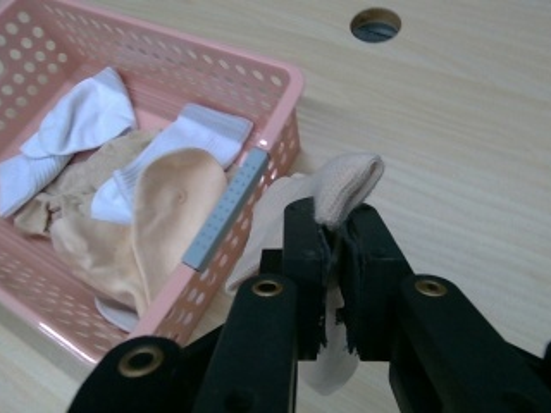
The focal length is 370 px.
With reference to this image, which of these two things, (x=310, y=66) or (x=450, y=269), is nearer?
(x=450, y=269)

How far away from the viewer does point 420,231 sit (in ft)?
0.877

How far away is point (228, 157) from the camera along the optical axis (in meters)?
0.313

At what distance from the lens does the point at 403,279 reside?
0.075 m

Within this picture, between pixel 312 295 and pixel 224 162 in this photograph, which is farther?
pixel 224 162

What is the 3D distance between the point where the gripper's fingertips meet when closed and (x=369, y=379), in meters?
0.168

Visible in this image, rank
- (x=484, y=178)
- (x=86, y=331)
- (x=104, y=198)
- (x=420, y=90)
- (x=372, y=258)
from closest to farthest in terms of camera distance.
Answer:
(x=372, y=258) < (x=86, y=331) < (x=484, y=178) < (x=104, y=198) < (x=420, y=90)

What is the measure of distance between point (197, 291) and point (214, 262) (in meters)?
0.022

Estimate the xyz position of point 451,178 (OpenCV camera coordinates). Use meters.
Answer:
(0.135, -0.022, 0.280)

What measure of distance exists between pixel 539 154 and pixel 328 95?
0.176 metres

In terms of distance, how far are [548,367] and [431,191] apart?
237 mm

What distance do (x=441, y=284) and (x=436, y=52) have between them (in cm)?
32.5

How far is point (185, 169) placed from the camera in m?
0.278

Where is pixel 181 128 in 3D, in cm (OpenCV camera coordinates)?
(-8.1, -6.8, 33.0)

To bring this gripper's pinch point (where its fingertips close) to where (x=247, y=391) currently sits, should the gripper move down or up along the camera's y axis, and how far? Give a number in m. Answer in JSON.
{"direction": "down", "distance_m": 0.016}

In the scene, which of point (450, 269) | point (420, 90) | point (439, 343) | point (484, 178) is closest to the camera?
point (439, 343)

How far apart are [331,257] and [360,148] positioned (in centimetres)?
22.1

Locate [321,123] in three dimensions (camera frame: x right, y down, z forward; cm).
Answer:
(4.0, -7.2, 32.3)

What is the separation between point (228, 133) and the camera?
12.67 inches

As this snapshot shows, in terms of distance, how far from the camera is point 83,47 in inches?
14.76

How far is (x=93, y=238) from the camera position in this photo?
0.802 ft

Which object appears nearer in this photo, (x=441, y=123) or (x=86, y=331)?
(x=86, y=331)

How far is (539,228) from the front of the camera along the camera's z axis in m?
0.252

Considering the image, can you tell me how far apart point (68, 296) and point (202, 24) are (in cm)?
29.9

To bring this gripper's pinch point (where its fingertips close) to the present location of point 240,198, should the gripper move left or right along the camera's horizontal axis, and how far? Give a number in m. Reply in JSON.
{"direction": "left", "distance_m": 0.034}

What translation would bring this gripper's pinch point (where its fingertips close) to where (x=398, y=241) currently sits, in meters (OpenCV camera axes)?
(0.075, 0.017, 0.156)

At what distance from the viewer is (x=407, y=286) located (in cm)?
7.2
